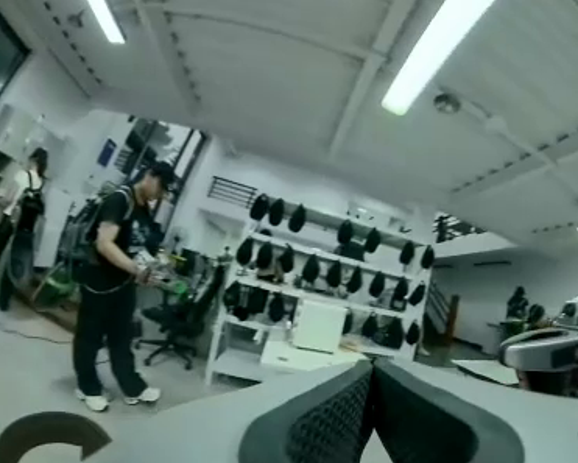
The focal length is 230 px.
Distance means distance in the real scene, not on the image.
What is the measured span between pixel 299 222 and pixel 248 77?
1632 mm

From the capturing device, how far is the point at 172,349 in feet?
7.54

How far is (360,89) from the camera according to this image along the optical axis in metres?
1.76

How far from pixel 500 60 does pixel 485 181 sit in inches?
67.57

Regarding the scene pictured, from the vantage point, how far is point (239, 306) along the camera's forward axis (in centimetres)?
214.1

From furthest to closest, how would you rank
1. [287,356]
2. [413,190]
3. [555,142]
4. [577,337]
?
[413,190] > [555,142] > [287,356] > [577,337]

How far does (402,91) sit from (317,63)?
34.97 inches

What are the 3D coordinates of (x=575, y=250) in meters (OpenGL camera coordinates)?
(5.208, -0.277, -2.288)

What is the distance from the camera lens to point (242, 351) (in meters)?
2.50

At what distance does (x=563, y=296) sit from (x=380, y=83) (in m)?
4.93

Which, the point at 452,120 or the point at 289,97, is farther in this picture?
the point at 289,97

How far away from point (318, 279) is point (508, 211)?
3.21 m

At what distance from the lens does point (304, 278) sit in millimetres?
2152

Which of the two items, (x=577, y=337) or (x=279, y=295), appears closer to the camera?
(x=577, y=337)

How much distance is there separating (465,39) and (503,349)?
196.1cm

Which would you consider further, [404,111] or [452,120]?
[452,120]

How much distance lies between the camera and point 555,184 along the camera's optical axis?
162.9 centimetres

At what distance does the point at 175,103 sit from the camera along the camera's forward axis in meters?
2.97

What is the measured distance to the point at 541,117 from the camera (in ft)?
3.84

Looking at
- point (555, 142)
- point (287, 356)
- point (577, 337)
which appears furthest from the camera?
point (555, 142)

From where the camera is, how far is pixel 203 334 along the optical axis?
2.56 meters

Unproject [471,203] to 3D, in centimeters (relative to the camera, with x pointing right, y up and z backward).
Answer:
(266.6, 47.1, -281.1)

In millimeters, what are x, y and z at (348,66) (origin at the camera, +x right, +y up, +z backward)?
(422, 1441, -1789)
